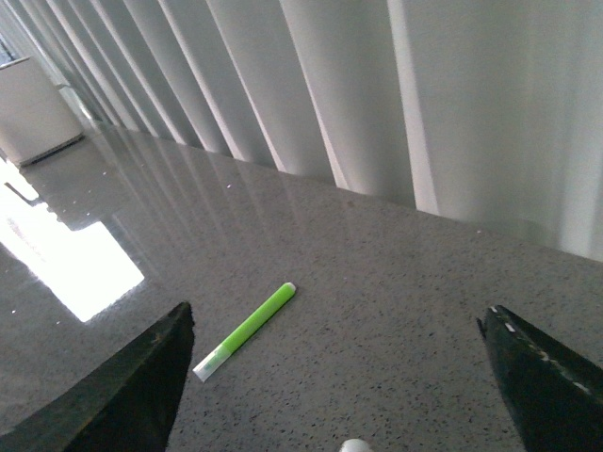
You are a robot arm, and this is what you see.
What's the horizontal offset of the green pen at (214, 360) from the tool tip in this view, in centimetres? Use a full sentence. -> To be in line with the green pen at (214, 360), the fingertips should slide 9.4 centimetres left.
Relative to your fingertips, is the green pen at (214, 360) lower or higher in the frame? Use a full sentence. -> In the frame, the green pen at (214, 360) appears lower than the fingertips.
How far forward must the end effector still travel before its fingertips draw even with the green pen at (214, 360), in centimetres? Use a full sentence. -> Counting only the direction the gripper points, the green pen at (214, 360) is ahead of the jaw tips by 17.6 centimetres.
